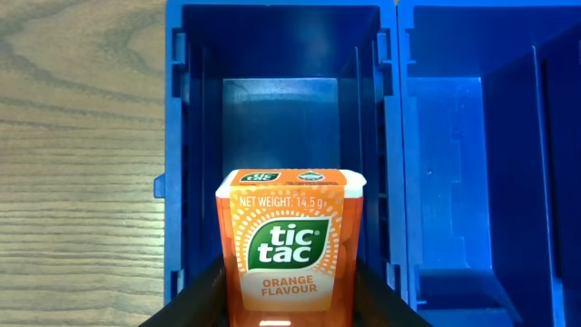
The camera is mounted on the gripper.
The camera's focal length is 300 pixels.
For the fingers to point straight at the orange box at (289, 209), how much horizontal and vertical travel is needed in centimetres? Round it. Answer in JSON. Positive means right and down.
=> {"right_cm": 0, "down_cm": -3}
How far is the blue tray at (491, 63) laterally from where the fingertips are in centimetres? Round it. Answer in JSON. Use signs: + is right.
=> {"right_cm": 12}
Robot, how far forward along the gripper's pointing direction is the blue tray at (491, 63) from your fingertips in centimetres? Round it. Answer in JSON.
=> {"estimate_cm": 13}
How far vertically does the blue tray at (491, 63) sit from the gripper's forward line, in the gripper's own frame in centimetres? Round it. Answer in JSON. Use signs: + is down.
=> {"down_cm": -5}
